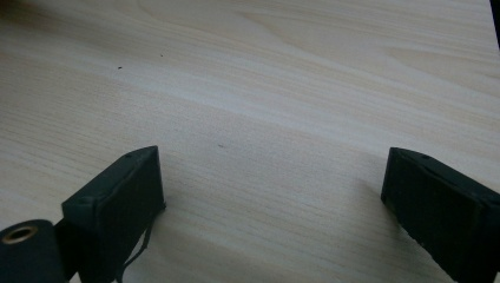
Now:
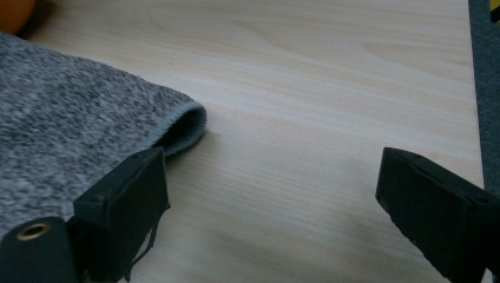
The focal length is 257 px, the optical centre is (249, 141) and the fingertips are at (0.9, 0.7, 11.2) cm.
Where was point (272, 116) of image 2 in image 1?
[286, 125]
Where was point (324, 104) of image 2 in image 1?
[346, 114]
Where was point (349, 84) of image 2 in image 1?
[373, 92]
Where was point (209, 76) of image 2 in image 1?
[208, 72]
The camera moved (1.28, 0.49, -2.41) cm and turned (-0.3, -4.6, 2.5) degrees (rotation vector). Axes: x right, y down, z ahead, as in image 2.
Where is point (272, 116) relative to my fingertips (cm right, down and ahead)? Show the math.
In image 1: (286, 125)
Lens distortion: small
With the camera's turn undone = (286, 125) rotated by (0.3, 4.6, -2.5) degrees = (307, 121)
Parallax in x = 307 − 272 = 35 px
Pixels from centre = 307 − 249 = 58 px
Depth = (focal length × move right − pixels from centre × move ahead) / parallax = (257 × 1.28 − 58 × (-2.41)) / 35 = (328.96 − (-139.78)) / 35 = 468.74 / 35 = 13.4 cm
Right of the camera = (x − centre x) × depth / focal length = (272 − 249) × 13.4 / 257 = 1.2 cm
Down from the camera = (y − centre y) × depth / focal length = (116 − 141) × 13.4 / 257 = -1.3 cm
From the fingertips = (right, down, depth) − fingertips = (1.2, -1.3, 13.4) − (0.9, 0.7, 11.2) = (0.3, -2.0, 2.2) cm
Between the fingers? no
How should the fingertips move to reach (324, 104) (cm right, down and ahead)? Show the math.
In image 1: (346, 114)
Lens distortion: small
With the camera's turn undone = (346, 114) rotated by (0.3, 4.6, -2.5) degrees = (369, 107)
Parallax in x = 369 − 324 = 45 px
Pixels from centre = 369 − 249 = 120 px
Depth = (focal length × move right − pixels from centre × move ahead) / parallax = (257 × 1.28 − 120 × (-2.41)) / 45 = (328.96 − (-289.2)) / 45 = 618.16 / 45 = 13.7 cm
Right of the camera = (x − centre x) × depth / focal length = (324 − 249) × 13.7 / 257 = 4.0 cm
Down from the camera = (y − centre y) × depth / focal length = (104 − 141) × 13.7 / 257 = -2.0 cm
From the fingertips = (right, down, depth) − fingertips = (4.0, -2.0, 13.7) − (0.9, 0.7, 11.2) = (3.1, -2.7, 2.5) cm
Between the fingers? no
